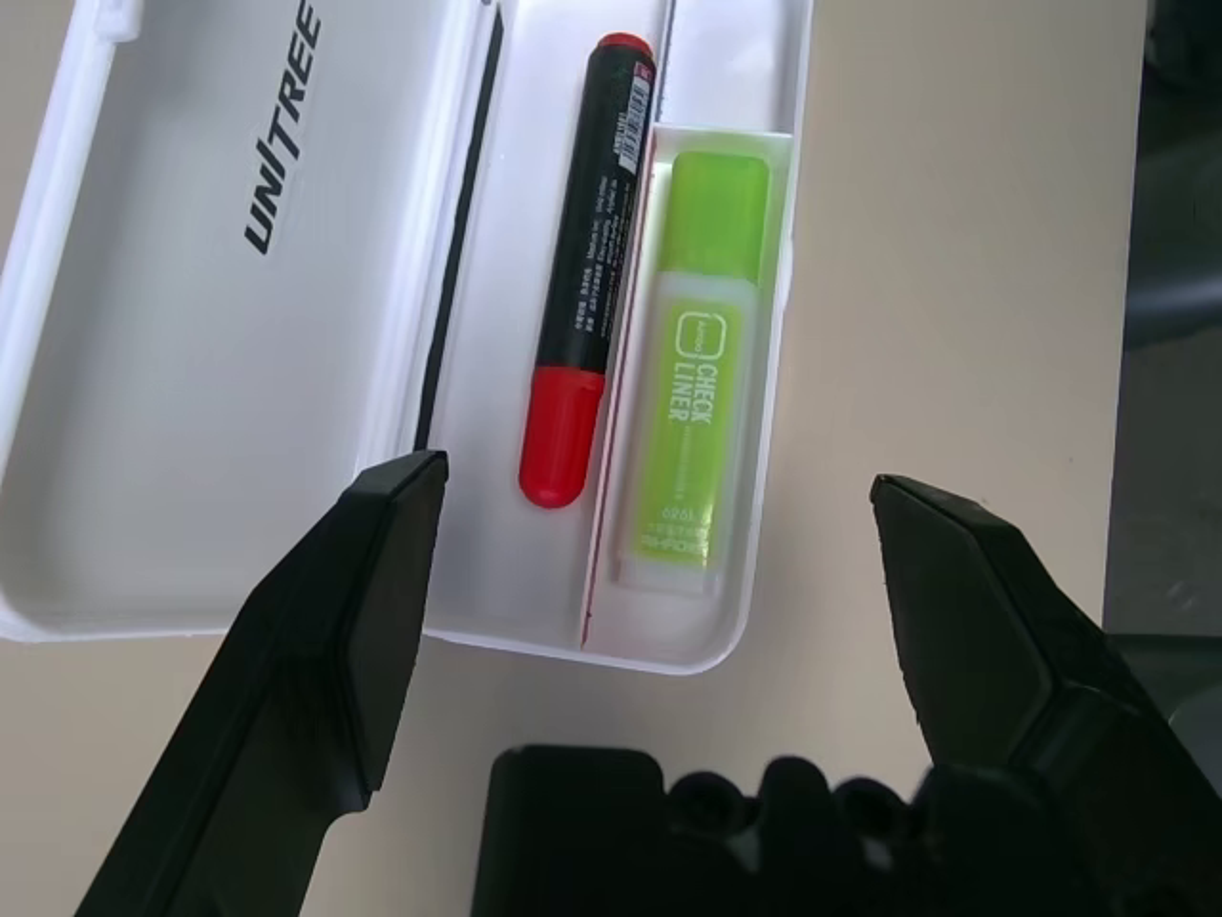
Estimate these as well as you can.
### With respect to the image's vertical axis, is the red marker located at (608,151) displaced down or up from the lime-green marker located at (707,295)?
Up.

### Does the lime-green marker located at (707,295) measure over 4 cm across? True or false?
False.

